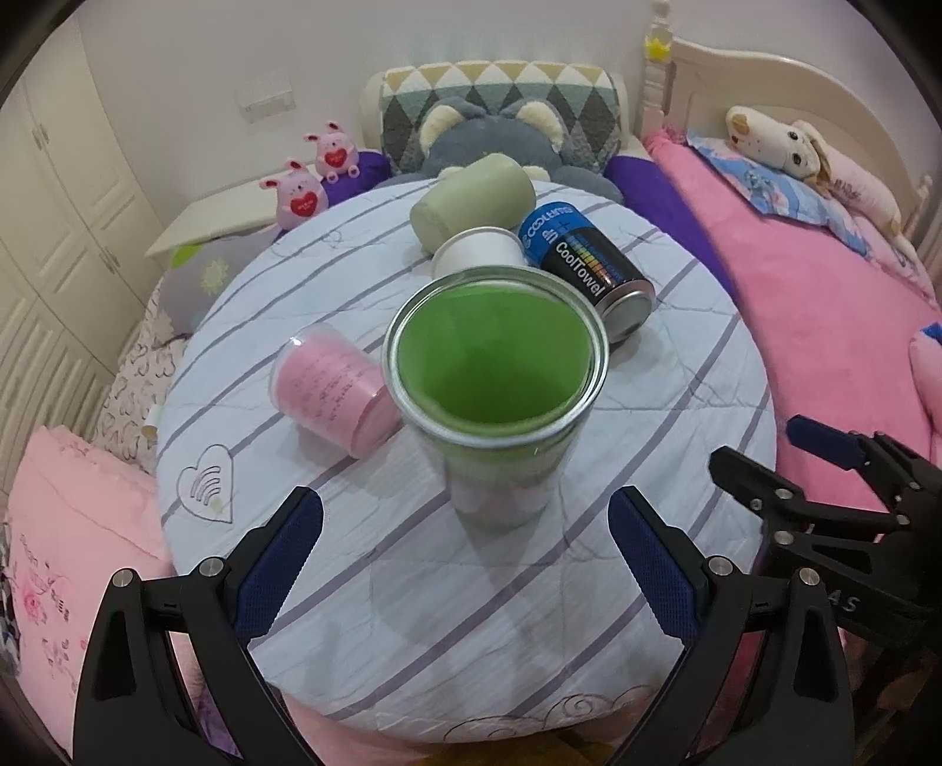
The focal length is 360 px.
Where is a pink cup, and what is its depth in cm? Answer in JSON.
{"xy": [325, 384], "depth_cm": 19.5}
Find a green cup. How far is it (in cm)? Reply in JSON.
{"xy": [495, 360], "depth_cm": 14.3}
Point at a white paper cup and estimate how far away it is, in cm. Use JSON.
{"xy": [486, 246], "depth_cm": 23.2}
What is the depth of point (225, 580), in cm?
6.0
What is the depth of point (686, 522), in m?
0.180
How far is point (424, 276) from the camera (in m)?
0.314
